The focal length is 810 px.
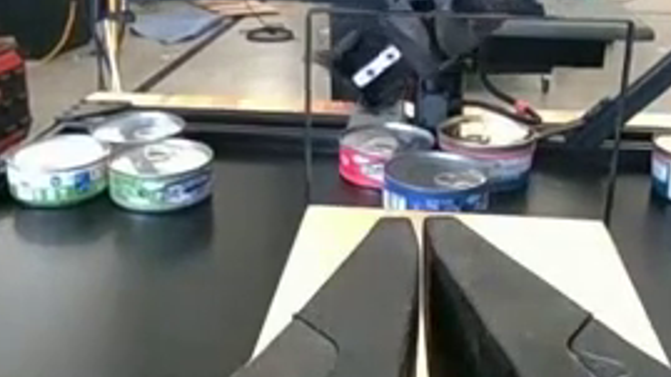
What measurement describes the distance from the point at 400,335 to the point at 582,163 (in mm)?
712

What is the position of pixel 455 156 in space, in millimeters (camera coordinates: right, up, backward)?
(101, 28, -684)

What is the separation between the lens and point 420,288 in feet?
0.28

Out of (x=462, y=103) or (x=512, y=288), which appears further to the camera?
(x=462, y=103)

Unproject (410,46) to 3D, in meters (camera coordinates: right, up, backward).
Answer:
(0.054, 0.103, -0.577)

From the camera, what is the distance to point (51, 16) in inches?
180.65

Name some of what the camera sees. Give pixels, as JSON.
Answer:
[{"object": "shelf", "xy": [320, 260]}]

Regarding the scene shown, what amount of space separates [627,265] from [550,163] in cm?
19.1

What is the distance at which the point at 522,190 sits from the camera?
692 millimetres

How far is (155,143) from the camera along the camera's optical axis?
71.2 centimetres

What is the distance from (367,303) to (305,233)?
435 millimetres

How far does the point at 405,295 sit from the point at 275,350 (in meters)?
0.02

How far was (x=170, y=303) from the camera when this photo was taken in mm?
526

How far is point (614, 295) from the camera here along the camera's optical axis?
0.45 meters

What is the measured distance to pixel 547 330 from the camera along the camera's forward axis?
0.241 feet

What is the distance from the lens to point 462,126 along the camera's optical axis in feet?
2.40

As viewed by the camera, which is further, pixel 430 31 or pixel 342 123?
pixel 342 123

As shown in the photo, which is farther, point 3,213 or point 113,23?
point 113,23
